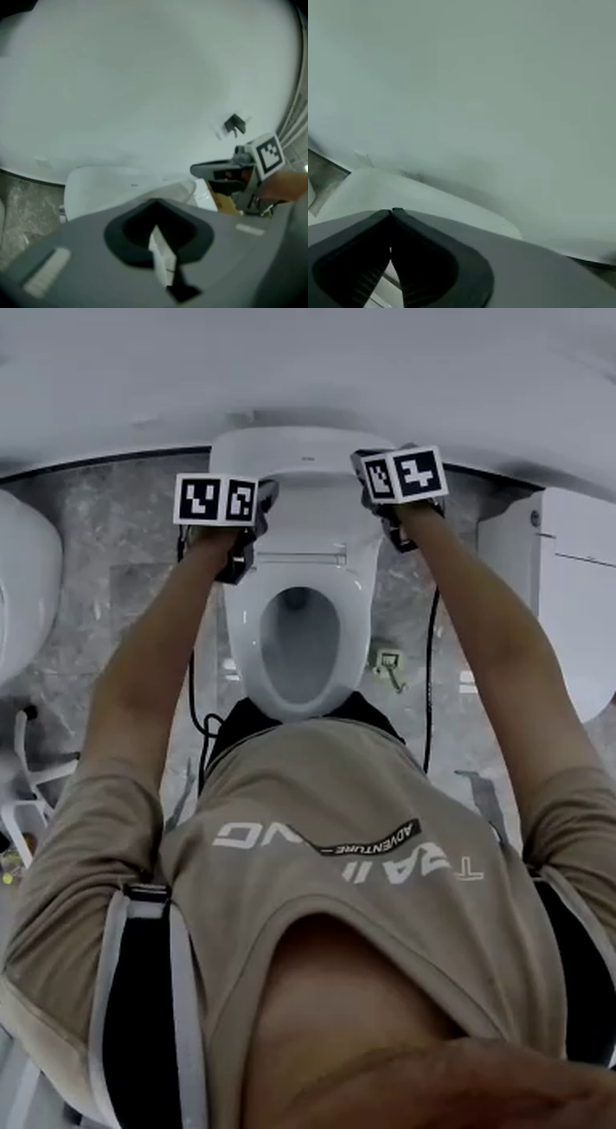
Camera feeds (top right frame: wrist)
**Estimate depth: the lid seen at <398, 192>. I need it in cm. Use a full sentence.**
From the viewpoint of this photo, the lid seen at <398, 192> is 29.1 centimetres away.

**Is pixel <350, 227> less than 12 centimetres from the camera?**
yes

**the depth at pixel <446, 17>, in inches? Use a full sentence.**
Pixel <446, 17> is at a depth of 8.2 inches.

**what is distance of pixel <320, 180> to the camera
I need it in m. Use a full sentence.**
Pixel <320, 180> appears at a camera distance of 0.998 metres.

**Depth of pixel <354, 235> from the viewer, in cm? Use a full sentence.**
The range from the camera to pixel <354, 235> is 7.2 centimetres.

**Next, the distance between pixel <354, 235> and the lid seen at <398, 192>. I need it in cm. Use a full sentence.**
Taking depth into account, pixel <354, 235> and the lid seen at <398, 192> are 22.8 centimetres apart.

